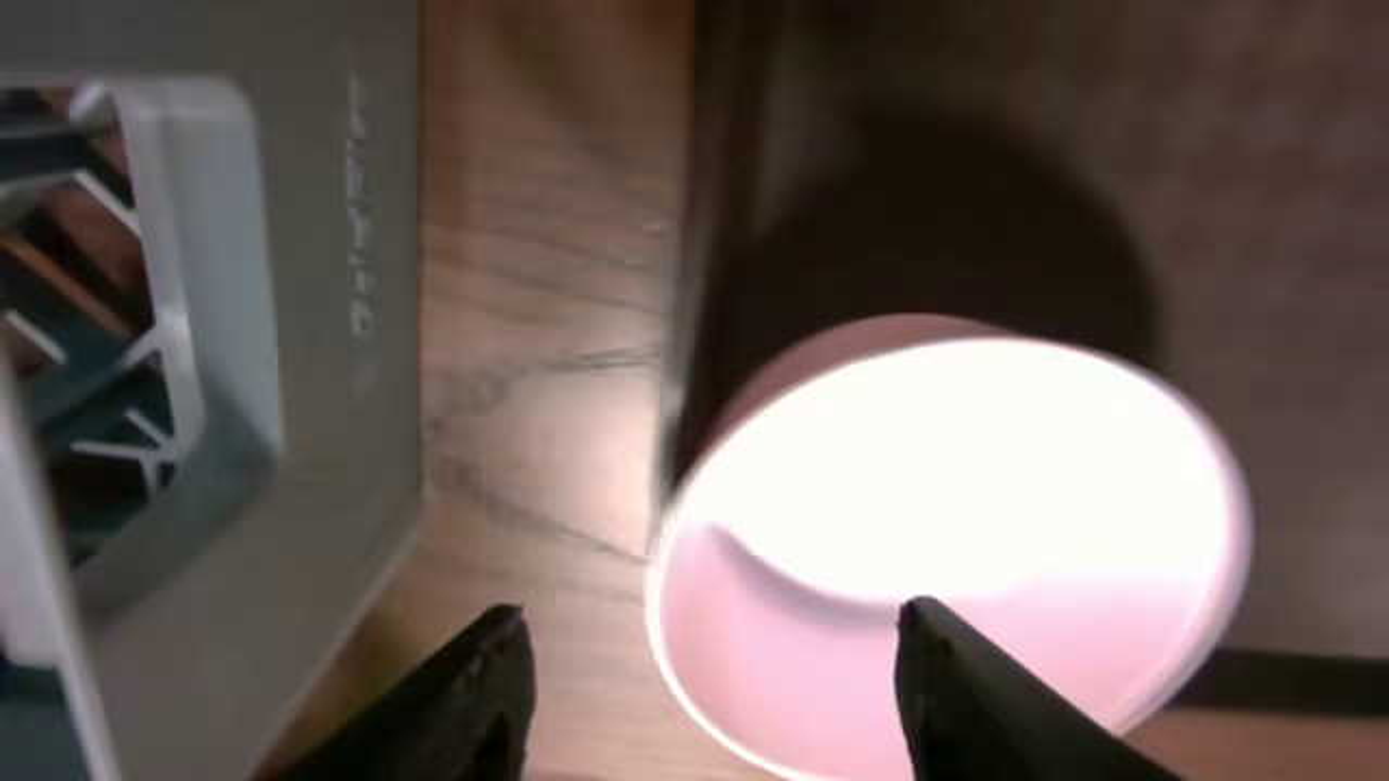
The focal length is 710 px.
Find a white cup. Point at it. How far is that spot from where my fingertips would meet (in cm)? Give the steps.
Where the fingertips would meet: pixel (691, 641), depth ≈ 9.5 cm
White cup: pixel (947, 458), depth ≈ 17.9 cm
Forward = object depth - fingertip depth = 17.9 - 9.5 = 8.4 cm
Right of the fingertips ≈ 6.4 cm
Down from the fingertips ≈ -1.7 cm
Straight-line distance = √(forward² + right² + down²) = √(8.4² + 6.4² + (-1.7)²) = 10.7 cm
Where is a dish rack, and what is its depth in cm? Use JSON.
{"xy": [209, 382], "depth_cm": 10.7}
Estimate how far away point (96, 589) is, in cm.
8.7
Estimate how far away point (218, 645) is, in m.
0.113
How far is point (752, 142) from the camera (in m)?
0.152
